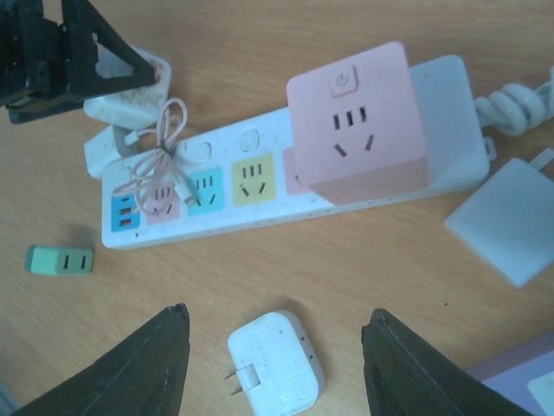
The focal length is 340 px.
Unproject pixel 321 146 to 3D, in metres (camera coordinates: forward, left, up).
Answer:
(0.162, -0.022, 0.028)

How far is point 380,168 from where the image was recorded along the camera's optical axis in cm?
15.0

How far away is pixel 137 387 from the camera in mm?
64

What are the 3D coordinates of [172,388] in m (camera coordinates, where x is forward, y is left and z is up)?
(0.083, 0.025, -0.045)

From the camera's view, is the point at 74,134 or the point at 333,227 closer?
the point at 333,227

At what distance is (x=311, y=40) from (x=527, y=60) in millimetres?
151

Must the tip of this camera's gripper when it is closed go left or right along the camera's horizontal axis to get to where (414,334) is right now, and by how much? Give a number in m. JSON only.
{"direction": "right", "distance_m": 0.030}

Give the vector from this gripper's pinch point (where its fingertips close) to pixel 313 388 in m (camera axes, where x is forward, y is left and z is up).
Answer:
(0.120, -0.024, -0.082)

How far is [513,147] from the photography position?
20.4cm

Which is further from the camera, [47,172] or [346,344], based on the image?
[47,172]

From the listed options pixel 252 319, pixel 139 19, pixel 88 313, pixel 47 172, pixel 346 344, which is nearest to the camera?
pixel 346 344

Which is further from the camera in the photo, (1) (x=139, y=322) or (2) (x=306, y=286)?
(1) (x=139, y=322)

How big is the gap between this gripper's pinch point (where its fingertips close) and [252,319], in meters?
0.172

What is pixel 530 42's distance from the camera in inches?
8.26

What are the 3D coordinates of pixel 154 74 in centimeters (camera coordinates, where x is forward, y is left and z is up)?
(29.3, 10.4, 11.3)

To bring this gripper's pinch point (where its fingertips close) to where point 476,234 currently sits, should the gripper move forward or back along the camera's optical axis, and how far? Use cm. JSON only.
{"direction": "forward", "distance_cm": 8.6}

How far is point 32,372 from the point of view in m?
0.353

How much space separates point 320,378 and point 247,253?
103 millimetres

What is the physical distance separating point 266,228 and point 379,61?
148mm

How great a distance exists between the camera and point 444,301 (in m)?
0.206

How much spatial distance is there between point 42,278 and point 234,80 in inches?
11.80

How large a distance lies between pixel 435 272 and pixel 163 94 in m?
0.259

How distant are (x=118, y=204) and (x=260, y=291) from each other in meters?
0.148

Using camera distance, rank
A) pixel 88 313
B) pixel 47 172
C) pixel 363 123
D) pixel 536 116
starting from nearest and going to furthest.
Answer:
pixel 363 123
pixel 536 116
pixel 88 313
pixel 47 172

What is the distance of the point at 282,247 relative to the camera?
257mm

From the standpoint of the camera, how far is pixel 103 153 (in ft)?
1.054

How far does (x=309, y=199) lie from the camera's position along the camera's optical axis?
0.732 feet
